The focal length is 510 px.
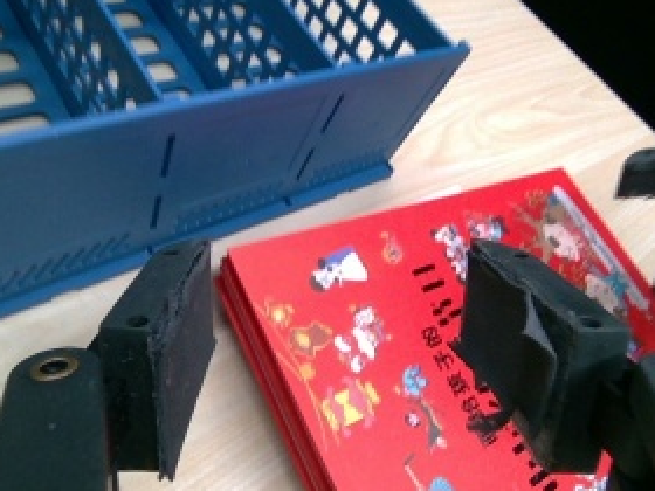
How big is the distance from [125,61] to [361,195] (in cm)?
16.7

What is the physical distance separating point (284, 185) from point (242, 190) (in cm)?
3.0

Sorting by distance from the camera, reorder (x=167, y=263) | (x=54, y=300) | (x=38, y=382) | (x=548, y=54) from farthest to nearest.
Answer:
(x=548, y=54), (x=54, y=300), (x=167, y=263), (x=38, y=382)

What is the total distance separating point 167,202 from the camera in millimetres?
207

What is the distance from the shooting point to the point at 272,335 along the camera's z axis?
19.6 centimetres

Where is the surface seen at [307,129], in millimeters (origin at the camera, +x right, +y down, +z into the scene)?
(-9, -52, 229)

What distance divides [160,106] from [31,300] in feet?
0.335

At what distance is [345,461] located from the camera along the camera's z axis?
183mm

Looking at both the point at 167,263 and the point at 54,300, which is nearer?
the point at 167,263

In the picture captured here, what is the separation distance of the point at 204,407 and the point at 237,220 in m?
0.095

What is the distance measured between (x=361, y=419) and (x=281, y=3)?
0.601 ft

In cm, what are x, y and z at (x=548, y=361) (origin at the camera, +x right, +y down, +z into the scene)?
(3.3, 1.7, 7.7)

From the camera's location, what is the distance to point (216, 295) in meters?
0.237

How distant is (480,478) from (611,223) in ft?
0.892

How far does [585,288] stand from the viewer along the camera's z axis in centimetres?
29.0

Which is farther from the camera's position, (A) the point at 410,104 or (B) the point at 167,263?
(A) the point at 410,104

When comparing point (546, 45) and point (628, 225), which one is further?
point (546, 45)

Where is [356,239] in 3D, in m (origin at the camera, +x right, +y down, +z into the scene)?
(0.013, -0.003, 0.239)

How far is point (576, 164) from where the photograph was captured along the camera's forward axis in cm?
42.4

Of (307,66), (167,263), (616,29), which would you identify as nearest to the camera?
(167,263)

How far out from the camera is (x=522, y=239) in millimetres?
290

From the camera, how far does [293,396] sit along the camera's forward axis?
18.7cm

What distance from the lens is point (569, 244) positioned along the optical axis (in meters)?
0.305
